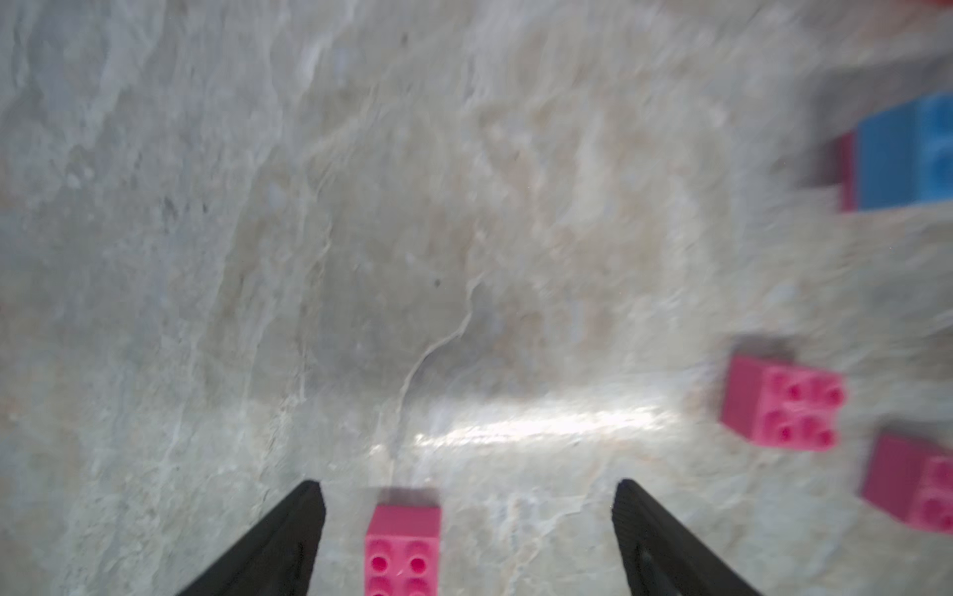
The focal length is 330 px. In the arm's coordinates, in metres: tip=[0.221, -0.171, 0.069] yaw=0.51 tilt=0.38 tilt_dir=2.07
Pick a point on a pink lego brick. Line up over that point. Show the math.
Pink lego brick: pixel (845, 145)
Where the gripper would land: (469, 407)
Gap right in the picture ≈ 0.160 m
Gap up in the picture ≈ 0.109 m
Picture right, in the arm's axes = (cos(yaw), sin(yaw)) = (cos(0.51), sin(0.51)) = (0.873, 0.488)
Picture up, in the arm's axes = (-sin(yaw), cos(yaw)) = (-0.488, 0.873)
Move = gap right × picture right + gap up × picture up = 0.160 × (0.873, 0.488) + 0.109 × (-0.488, 0.873) = (0.086, 0.173) m
New position = tip + move = (0.221, -0.171) + (0.086, 0.173) = (0.307, 0.002) m
Length of the move = √(0.086² + 0.173²) = 0.193 m
Lined up to begin with (within 0.02 m)? 0.193 ≥ 0.02, so no
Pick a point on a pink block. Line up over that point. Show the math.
Pink block: pixel (402, 543)
Where the gripper would land: (469, 407)
Gap right in the picture ≈ -0.029 m
Gap up in the picture ≈ -0.050 m
Picture right, in the arm's axes = (cos(yaw), sin(yaw)) = (cos(0.51), sin(0.51)) = (0.873, 0.488)
Picture up, in the arm's axes = (-sin(yaw), cos(yaw)) = (-0.488, 0.873)
Move = gap right × picture right + gap up × picture up = -0.029 × (0.873, 0.488) + (-0.050) × (-0.488, 0.873) = (-0.001, -0.058) m
New position = tip + move = (0.221, -0.171) + (-0.001, -0.058) = (0.220, -0.229) m
Length of the move = √((-0.001)² + (-0.058)²) = 0.058 m
Lined up to begin with (within 0.02 m)? 0.058 ≥ 0.02, so no
